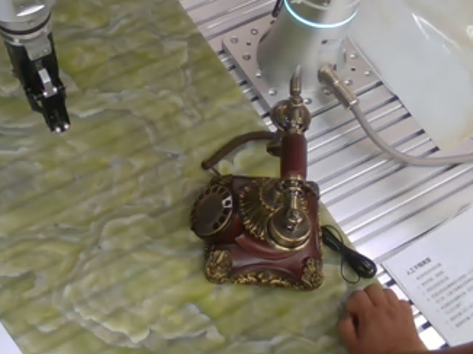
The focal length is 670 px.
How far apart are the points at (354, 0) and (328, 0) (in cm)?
4.9
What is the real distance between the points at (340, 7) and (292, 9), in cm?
7.9
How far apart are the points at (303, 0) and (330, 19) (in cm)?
5.4
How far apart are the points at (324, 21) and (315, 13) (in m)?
0.02
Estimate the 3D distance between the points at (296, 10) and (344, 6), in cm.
7.6
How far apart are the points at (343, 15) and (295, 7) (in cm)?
7.7
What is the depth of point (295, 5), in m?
1.08
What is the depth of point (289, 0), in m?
1.09
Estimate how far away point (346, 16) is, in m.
1.08
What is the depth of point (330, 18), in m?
1.07
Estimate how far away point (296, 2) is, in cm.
107.3
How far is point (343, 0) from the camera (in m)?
1.04
